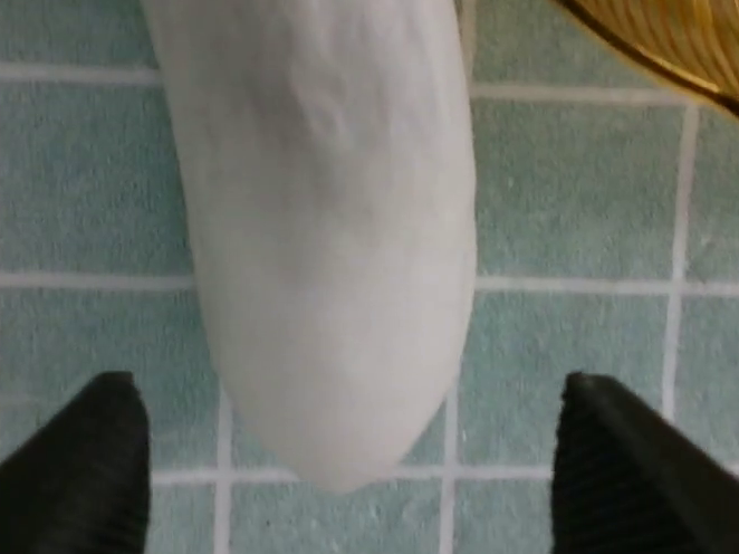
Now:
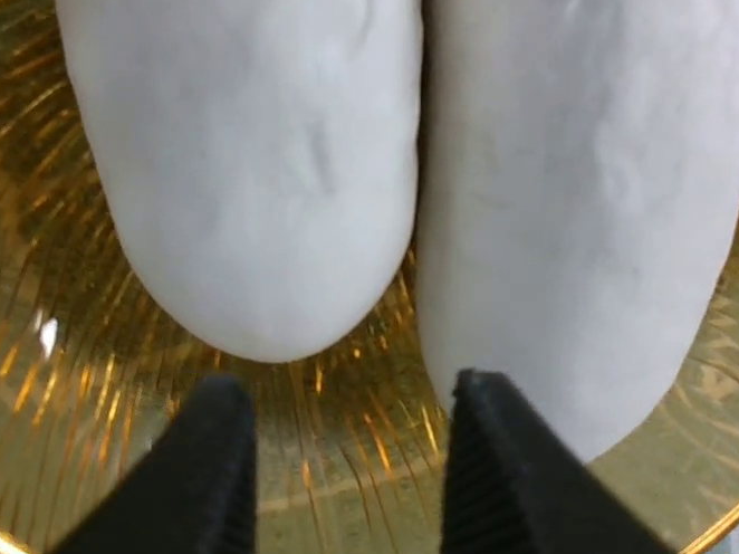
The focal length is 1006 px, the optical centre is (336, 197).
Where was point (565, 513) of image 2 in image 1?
on the gripper
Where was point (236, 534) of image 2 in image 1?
on the gripper
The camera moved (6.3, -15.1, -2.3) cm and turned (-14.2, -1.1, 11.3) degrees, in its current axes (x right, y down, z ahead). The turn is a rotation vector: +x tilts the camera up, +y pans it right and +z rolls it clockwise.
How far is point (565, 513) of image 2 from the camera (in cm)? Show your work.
Same point in image 1: it moves with the camera, so can't triangulate
Depth by eye ≈ 8.4 cm
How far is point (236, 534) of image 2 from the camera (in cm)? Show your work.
Same point in image 1: it moves with the camera, so can't triangulate
Depth by eye ≈ 9.6 cm
